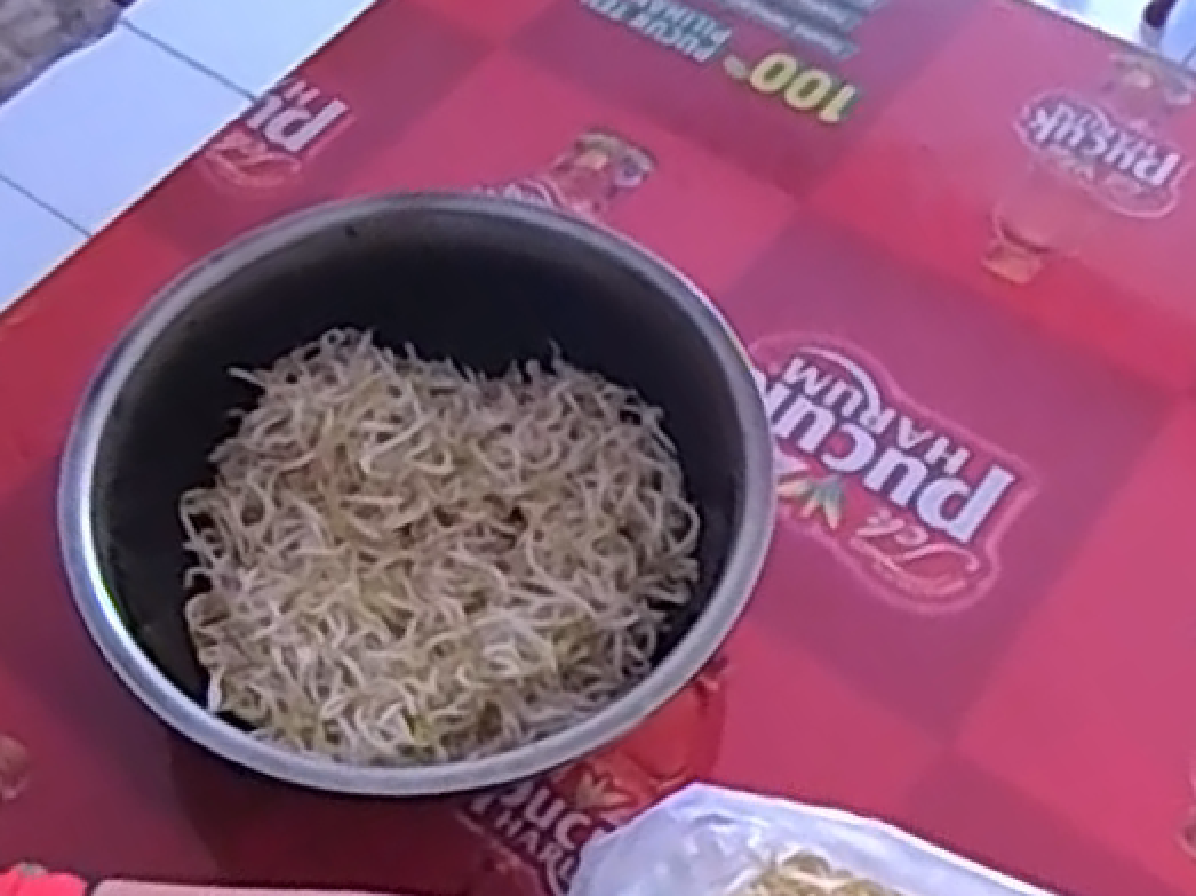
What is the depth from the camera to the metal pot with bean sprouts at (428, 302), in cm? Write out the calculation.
Opposite edges: (56, 493), (776, 493)
Actual size across the line of sight ≈ 32.6 cm
Size in pixels = 776 − 56 = 720 px
Focal length ≈ 1520 px
Depth = focal length × actual size ÷ size in pixels = 1520 × 32.6 ÷ 720 = 68.8 cm
